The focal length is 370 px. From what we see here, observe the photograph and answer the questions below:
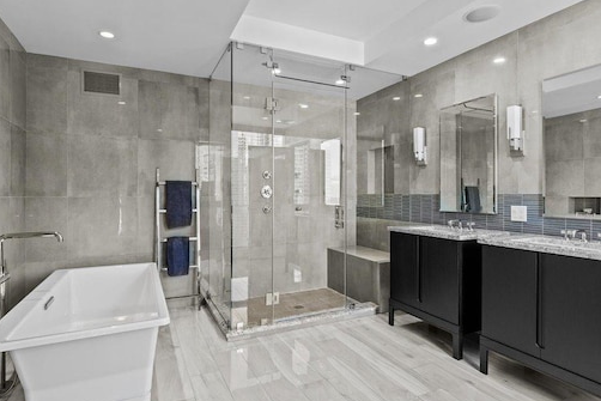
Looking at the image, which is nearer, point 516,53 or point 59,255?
point 516,53

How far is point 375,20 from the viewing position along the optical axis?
10.6 ft

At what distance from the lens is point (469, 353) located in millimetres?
2875

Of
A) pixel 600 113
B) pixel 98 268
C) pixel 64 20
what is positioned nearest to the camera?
pixel 600 113

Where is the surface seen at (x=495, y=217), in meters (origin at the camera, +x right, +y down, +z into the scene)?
(1.64, 0.14, 3.09)

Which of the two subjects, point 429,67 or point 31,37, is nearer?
point 31,37

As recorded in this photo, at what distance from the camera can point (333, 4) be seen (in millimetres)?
2973

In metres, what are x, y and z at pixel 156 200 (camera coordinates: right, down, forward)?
(-1.48, 0.00, 3.92)

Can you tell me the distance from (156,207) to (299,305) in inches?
70.0

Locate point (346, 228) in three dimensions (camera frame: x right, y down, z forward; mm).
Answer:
(493, 291, 3971)

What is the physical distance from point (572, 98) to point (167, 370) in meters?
3.38

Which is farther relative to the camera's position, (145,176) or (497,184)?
(145,176)

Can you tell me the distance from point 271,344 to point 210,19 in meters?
2.55

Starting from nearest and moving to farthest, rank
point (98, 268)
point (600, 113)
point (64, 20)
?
point (600, 113), point (64, 20), point (98, 268)

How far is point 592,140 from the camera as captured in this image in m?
2.42

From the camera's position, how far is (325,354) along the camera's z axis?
113 inches

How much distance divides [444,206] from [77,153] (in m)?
3.55

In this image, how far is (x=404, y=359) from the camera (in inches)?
109

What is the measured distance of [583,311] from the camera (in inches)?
78.6

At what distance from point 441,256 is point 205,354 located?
1.97 m

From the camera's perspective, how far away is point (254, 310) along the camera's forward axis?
341 cm

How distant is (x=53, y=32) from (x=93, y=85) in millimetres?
726

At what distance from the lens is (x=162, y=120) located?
3985 mm
